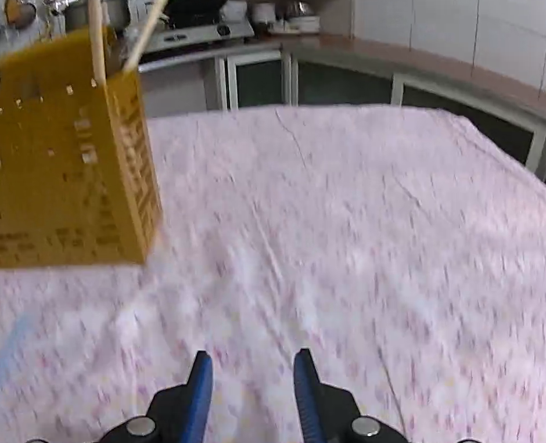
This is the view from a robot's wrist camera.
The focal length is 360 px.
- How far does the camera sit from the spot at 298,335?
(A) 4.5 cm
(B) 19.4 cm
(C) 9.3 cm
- B
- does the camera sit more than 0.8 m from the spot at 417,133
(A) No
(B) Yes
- A
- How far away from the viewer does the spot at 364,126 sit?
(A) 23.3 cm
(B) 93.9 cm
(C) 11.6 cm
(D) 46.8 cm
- D
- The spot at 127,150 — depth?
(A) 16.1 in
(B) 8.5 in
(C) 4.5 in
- B
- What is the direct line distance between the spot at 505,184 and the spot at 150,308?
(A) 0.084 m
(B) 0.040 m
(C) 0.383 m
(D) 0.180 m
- C
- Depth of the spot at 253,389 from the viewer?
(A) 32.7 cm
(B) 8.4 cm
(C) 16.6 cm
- C
